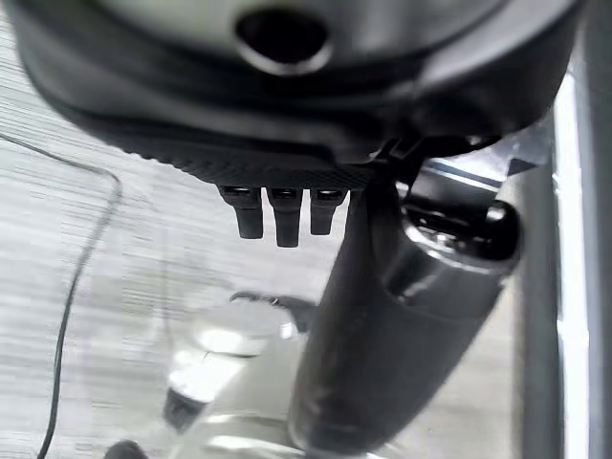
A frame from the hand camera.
depth at the spot at pixel (400, 416) = 0.10 meters
camera range to the spot at pixel (507, 404) = 0.78 meters
the spot at pixel (145, 359) compared to the spot at pixel (481, 189), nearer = the spot at pixel (481, 189)
